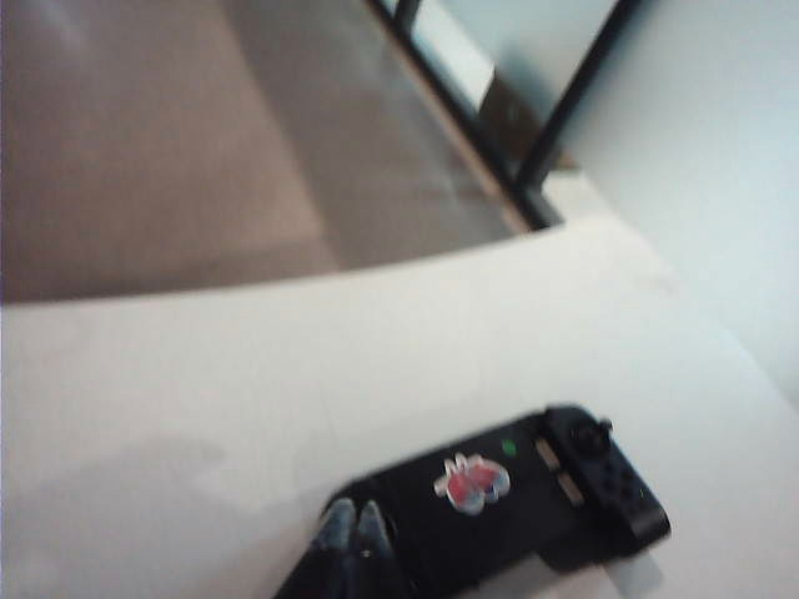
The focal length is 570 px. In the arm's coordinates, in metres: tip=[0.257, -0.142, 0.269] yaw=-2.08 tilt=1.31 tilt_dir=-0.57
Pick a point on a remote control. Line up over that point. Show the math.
Remote control: pixel (512, 493)
Spot straight below the gripper: below the picture
Error right in the picture ~ 0.135 m
Error up in the picture ~ 0.132 m
Picture right, in the arm's axes = (cos(yaw), sin(yaw)) = (cos(-2.08), sin(-2.08)) = (-0.487, -0.873)
Picture up, in the arm's axes = (-sin(yaw), cos(yaw)) = (0.873, -0.487)
Move = error right * picture right + error up * picture up = 0.135 * (-0.487, -0.873) + 0.132 * (0.873, -0.487) = (0.049, -0.182) m
New position = tip + move = (0.257, -0.142) + (0.049, -0.182) = (0.306, -0.324) m
Distance to move = sqrt(0.049**2 + (-0.182)**2) = 0.188 m
Lined up before the move (within 0.02 m)? 0.188 >= 0.02, so no
